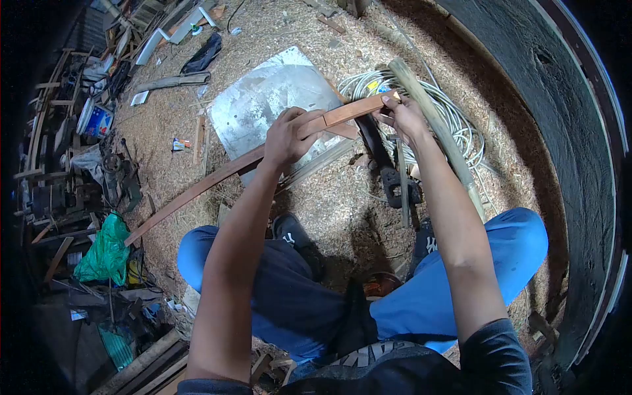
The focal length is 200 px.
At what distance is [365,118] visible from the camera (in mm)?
553

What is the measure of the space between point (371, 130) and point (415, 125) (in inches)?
9.26

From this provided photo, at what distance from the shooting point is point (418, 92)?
467 millimetres

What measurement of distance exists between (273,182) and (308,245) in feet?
1.210

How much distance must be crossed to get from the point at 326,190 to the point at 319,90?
0.322 m

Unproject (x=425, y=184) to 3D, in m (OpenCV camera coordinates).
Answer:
(0.183, -0.033, 0.332)

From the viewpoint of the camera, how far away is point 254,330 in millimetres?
323

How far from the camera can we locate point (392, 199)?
602 mm

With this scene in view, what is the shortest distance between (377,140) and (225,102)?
1.477 feet

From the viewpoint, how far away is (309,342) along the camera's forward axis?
14.30 inches

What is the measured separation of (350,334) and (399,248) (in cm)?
36.8

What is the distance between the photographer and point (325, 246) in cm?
70.9

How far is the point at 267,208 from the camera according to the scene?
35.4 cm

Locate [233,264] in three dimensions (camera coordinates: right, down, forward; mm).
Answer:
(-128, 87, 259)

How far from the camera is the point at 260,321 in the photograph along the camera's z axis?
32.9 cm

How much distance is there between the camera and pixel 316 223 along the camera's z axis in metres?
0.706

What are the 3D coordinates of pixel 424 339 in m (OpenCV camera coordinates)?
(0.206, 0.279, 0.308)
